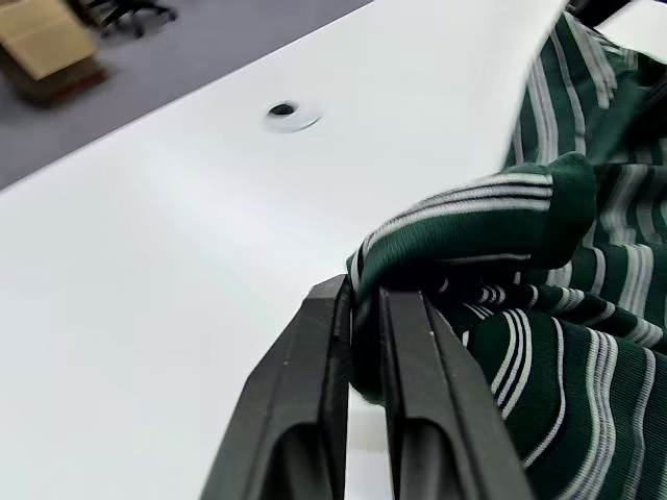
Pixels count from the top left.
The cloth @ x=490, y=251 is how far from the camera?
Approximately 88 mm.
Pixel x=628, y=170 is how far from the camera?
Approximately 198 mm.
Pixel x=202, y=324 is how far from the camera?
Approximately 205 mm.
